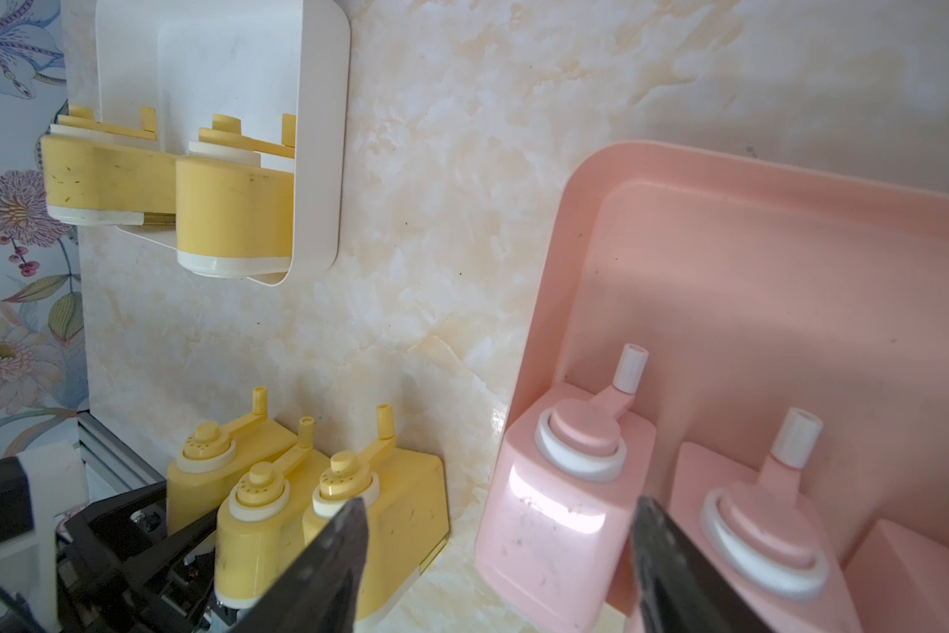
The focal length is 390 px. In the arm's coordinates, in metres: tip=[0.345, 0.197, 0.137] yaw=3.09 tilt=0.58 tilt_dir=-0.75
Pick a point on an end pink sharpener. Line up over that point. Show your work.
End pink sharpener: at (575, 450)
Going straight down, the gripper lands at: (566, 438)
Offset right in the picture ≈ 0.003 m
Offset up in the picture ≈ -0.004 m
Picture right, in the arm's axes = (cos(yaw), sin(yaw)) = (cos(3.09), sin(3.09)) = (-0.999, 0.052)
Picture up, in the arm's axes = (-sin(yaw), cos(yaw)) = (-0.052, -0.999)
Move = offset right × picture right + offset up × picture up = 0.003 × (-0.999, 0.052) + (-0.004) × (-0.052, -0.999) = (-0.003, 0.004) m
Target = tip + move = (0.345, 0.197) + (-0.003, 0.004) = (0.342, 0.201) m
Distance to move = √((-0.003)² + 0.004²) = 0.005 m
Already lined up (within 0.02 m)? 0.005 < 0.02, so yes
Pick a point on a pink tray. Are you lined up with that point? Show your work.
Pink tray: at (864, 302)
Going straight down, the gripper lands at: (566, 438)
Offset right in the picture ≈ 0.100 m
Offset up in the picture ≈ 0.045 m
Picture right, in the arm's axes = (cos(yaw), sin(yaw)) = (cos(3.09), sin(3.09)) = (-0.999, 0.052)
Picture up, in the arm's axes = (-sin(yaw), cos(yaw)) = (-0.052, -0.999)
Move = offset right × picture right + offset up × picture up = 0.100 × (-0.999, 0.052) + 0.045 × (-0.052, -0.999) = (-0.102, -0.040) m
Target = tip + move = (0.345, 0.197) + (-0.102, -0.040) = (0.243, 0.157) m
Distance to move = √((-0.102)² + (-0.040)²) = 0.110 m
Lined up (within 0.02 m)? 0.110 ≥ 0.02, so no
